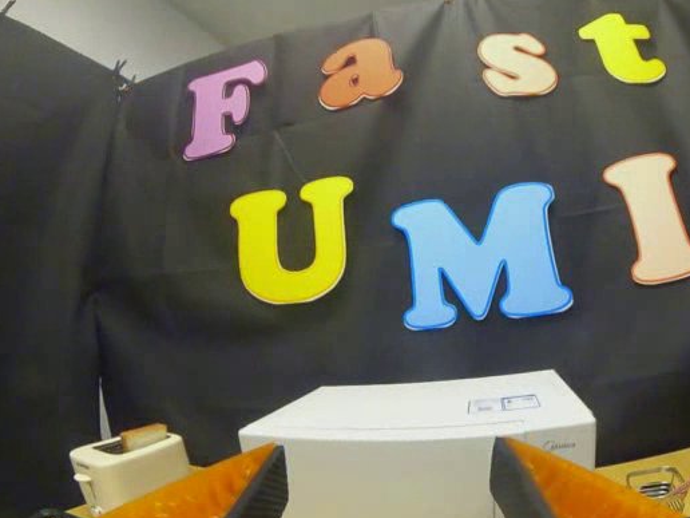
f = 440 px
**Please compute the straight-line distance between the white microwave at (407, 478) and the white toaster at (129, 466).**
The 3D distance between the white microwave at (407, 478) and the white toaster at (129, 466) comes to 17.8 inches.

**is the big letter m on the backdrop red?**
no, it's blue

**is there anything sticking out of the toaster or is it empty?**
there's a slice of bread sticking out of the top.

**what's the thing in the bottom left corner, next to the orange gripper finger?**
a toaster

